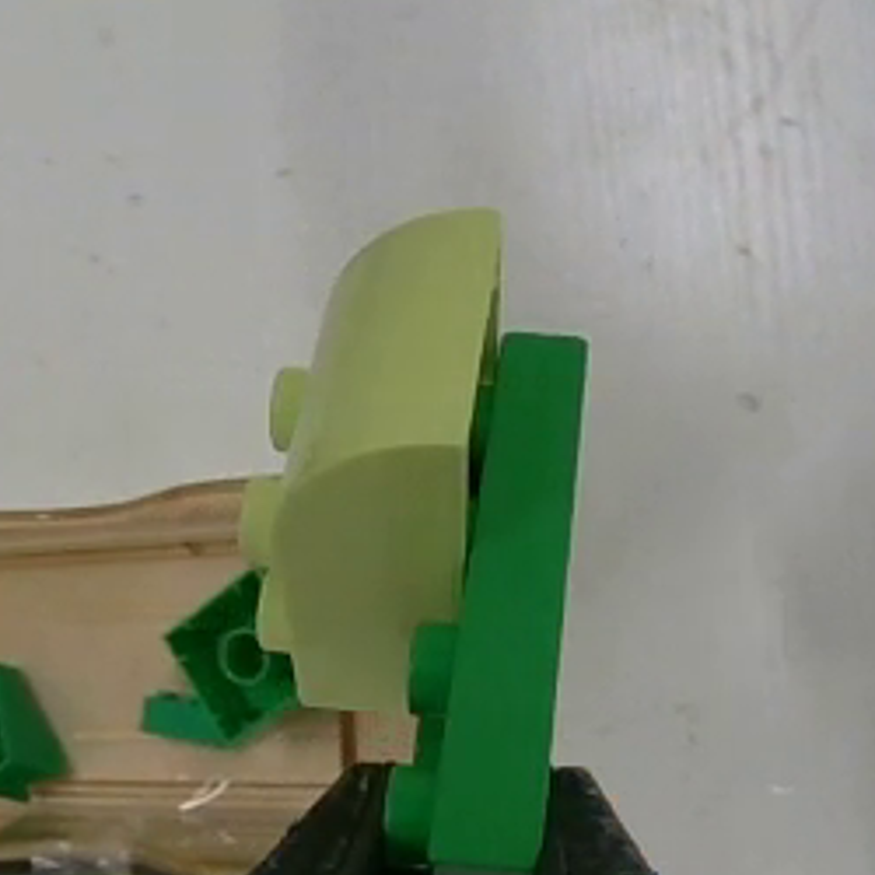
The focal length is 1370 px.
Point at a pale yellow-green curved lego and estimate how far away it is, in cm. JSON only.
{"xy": [355, 537], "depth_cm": 13.0}
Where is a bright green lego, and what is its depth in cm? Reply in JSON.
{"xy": [12, 747], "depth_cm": 34.9}
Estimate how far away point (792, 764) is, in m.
0.296
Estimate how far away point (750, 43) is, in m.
0.292
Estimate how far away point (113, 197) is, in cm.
35.2
